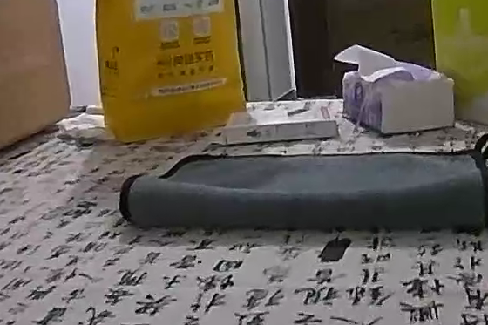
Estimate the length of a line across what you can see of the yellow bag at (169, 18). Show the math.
Physical size ≈ 19.1 cm
Edge pixels: (95, 25), (234, 13)
Size in the image = √((234 − 95)² + (25 − 13)²) = 140 px
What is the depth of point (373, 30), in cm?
148.6
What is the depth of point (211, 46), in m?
0.836
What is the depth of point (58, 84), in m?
1.010
